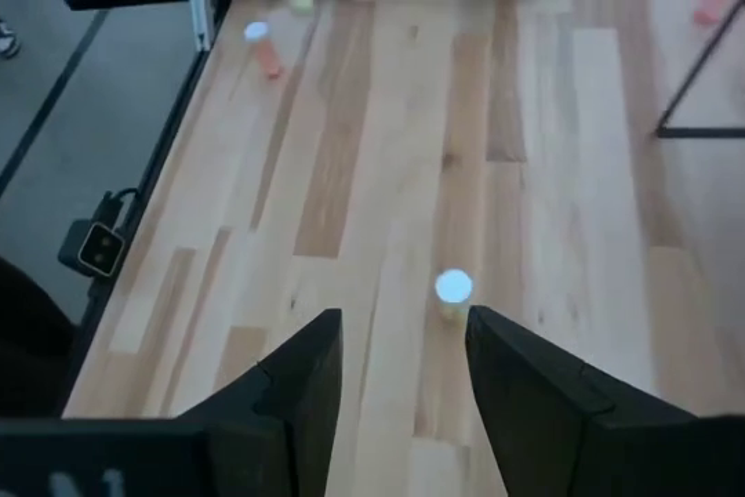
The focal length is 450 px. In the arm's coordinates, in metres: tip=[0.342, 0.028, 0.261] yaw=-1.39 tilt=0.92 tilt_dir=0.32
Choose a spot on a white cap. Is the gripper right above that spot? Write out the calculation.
White cap: at (454, 285)
Where the gripper would land: (439, 456)
Error right in the picture ≈ 0.023 m
Error up in the picture ≈ 0.107 m
Picture right, in the arm's axes = (cos(yaw), sin(yaw)) = (cos(-1.39), sin(-1.39)) = (0.180, -0.984)
Picture up, in the arm's axes = (-sin(yaw), cos(yaw)) = (0.984, 0.180)
Move = error right × picture right + error up × picture up = 0.023 × (0.180, -0.984) + 0.107 × (0.984, 0.180) = (0.109, -0.003) m
Target = tip + move = (0.342, 0.028) + (0.109, -0.003) = (0.451, 0.025) m
Length of the move = √(0.109² + (-0.003)²) = 0.109 m
Lined up (within 0.02 m)? 0.109 ≥ 0.02, so no
